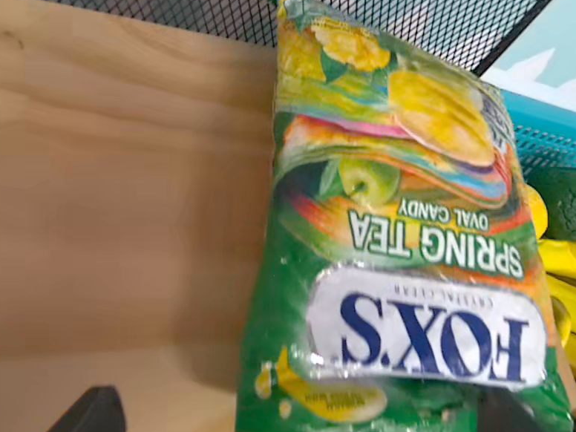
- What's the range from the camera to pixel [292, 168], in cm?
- 15.9 cm
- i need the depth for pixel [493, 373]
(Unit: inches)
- 7.0 in
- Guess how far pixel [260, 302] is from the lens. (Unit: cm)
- 15.1 cm
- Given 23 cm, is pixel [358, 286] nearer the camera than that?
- yes
